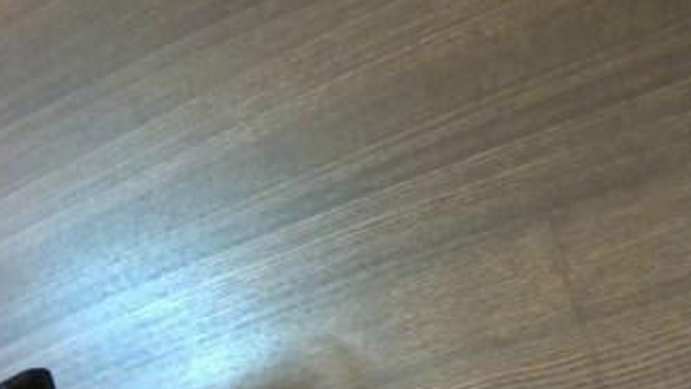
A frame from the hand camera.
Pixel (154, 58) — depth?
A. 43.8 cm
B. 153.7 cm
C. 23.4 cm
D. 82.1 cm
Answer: A. 43.8 cm
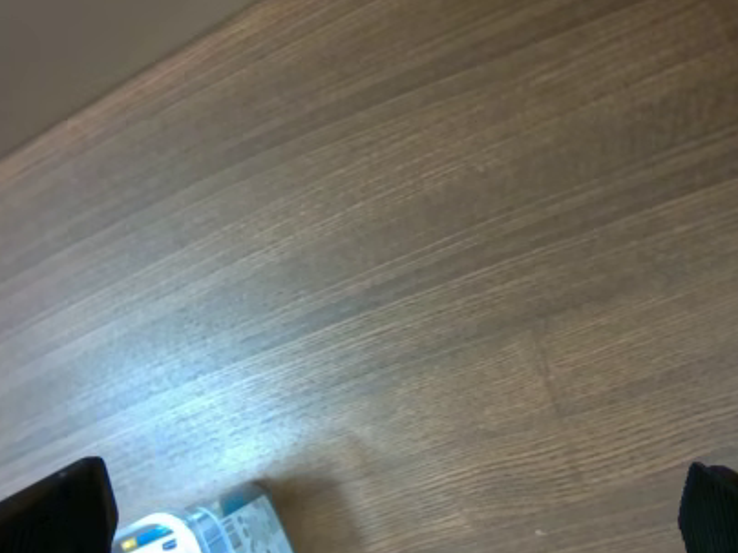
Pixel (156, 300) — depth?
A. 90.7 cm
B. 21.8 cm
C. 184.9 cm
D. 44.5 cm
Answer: D. 44.5 cm
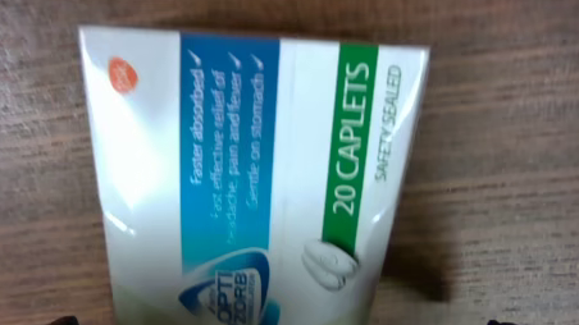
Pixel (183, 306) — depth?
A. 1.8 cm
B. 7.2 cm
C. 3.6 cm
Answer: B. 7.2 cm
